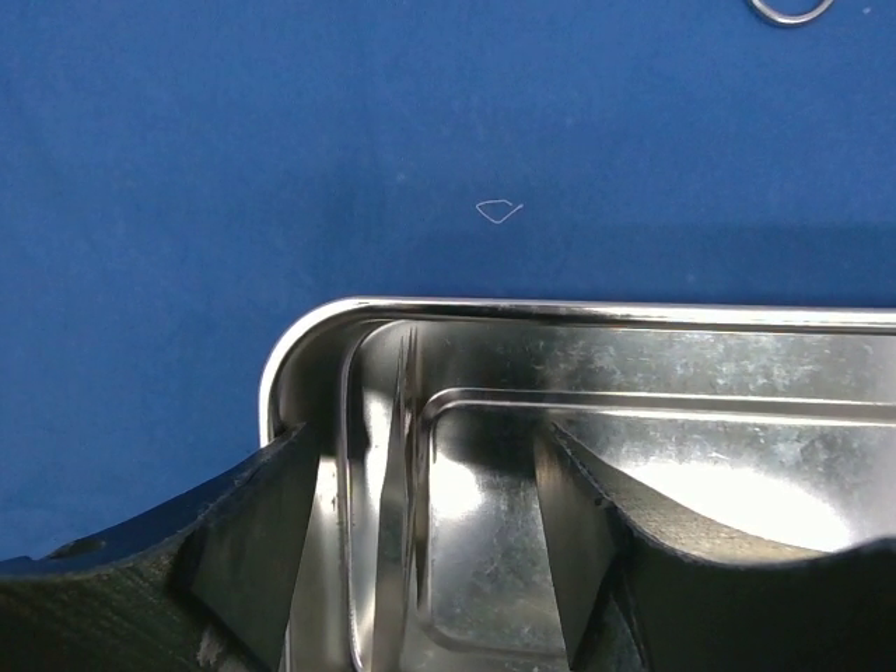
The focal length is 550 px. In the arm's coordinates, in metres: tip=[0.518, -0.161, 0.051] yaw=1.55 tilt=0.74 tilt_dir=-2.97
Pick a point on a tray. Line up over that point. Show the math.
Tray: pixel (720, 405)
Where the gripper would land: (446, 405)
Offset right in the image ≈ 0.084 m
Offset up in the image ≈ 0.004 m
Image right, in the arm's axes = (cos(yaw), sin(yaw)) = (cos(1.55), sin(1.55)) = (0.021, 1.000)
Image up, in the arm's axes = (-sin(yaw), cos(yaw)) = (-1.000, 0.021)
Move = offset right × image right + offset up × image up = 0.084 × (0.021, 1.000) + 0.004 × (-1.000, 0.021) = (-0.002, 0.084) m
New position = tip + move = (0.518, -0.161) + (-0.002, 0.084) = (0.516, -0.077) m
Distance to move = √((-0.002)² + 0.084²) = 0.084 m
Already lined up (within 0.02 m)? 0.084 ≥ 0.02, so no
